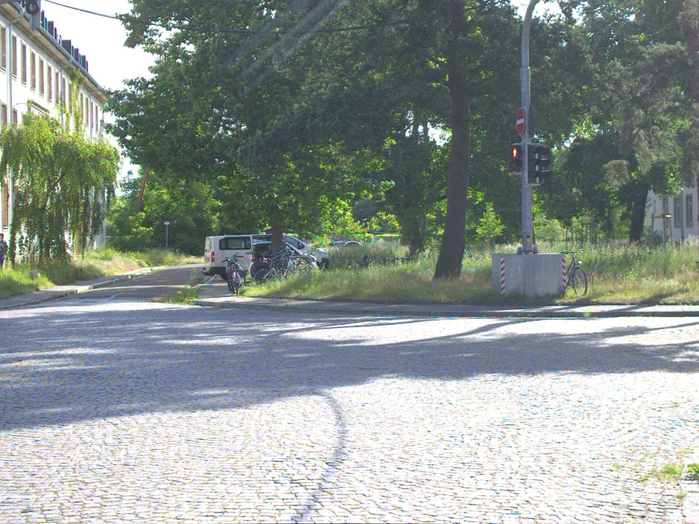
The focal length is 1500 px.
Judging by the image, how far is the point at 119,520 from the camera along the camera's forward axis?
26.6 feet

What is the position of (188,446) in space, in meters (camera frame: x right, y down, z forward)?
(-1.19, 1.35, 11.02)

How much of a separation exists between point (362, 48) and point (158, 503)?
3082 centimetres

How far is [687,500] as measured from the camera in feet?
29.9

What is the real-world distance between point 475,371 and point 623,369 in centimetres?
180

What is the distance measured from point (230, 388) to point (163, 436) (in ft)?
12.2

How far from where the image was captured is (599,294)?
107ft

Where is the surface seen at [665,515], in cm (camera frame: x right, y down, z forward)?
(180, 143, 855)

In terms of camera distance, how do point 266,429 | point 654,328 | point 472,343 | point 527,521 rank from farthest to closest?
1. point 654,328
2. point 472,343
3. point 266,429
4. point 527,521

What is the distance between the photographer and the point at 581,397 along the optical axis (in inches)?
565

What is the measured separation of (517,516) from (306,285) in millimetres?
30612

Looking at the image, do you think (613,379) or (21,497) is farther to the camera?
(613,379)

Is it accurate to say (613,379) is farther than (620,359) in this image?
No

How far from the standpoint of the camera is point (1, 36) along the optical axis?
203 feet

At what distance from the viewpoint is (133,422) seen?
12.3 meters

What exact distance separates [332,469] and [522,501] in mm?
1451

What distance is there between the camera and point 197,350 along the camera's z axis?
807 inches

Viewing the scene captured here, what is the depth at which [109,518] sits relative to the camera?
817 centimetres

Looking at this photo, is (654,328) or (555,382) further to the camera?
(654,328)

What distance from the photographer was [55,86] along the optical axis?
256ft

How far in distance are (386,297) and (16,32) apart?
37227mm

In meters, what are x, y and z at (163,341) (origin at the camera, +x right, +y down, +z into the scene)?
(-2.78, 1.18, 22.35)

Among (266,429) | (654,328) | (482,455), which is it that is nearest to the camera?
(482,455)
